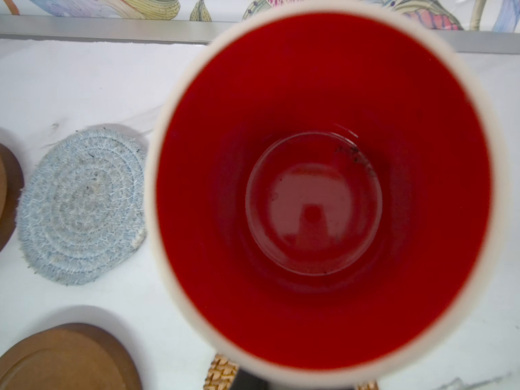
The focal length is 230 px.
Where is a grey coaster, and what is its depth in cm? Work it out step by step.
Location: (80, 220)
Endpoints: (80, 132), (81, 284)
Size in the image = √((81 - 80)² + (284 - 132)²) = 152 px
Physical size ≈ 10.5 cm
Depth = focal length · physical size / size in the image = 230 · 10.5 / 152 = 15.9 cm
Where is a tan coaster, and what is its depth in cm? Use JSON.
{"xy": [70, 366], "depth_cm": 14.1}
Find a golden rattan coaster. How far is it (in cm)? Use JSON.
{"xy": [223, 370], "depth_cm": 14.0}
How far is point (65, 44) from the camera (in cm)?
20.2
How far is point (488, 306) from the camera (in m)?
0.142
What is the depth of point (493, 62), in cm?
17.3
